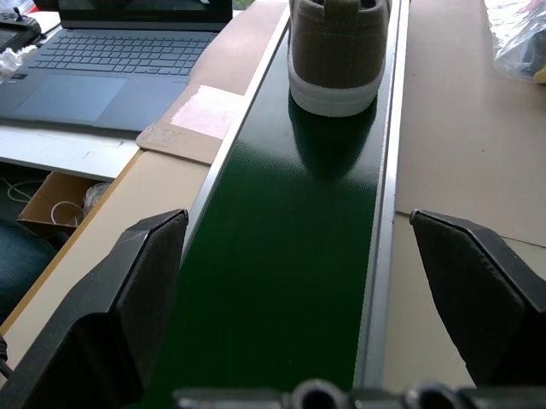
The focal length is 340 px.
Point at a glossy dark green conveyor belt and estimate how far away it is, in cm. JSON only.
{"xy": [254, 267], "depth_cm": 15.7}
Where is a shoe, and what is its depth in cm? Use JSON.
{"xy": [338, 36], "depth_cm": 17.8}
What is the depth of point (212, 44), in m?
0.35
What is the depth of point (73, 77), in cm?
46.4
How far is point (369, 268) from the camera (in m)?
0.15
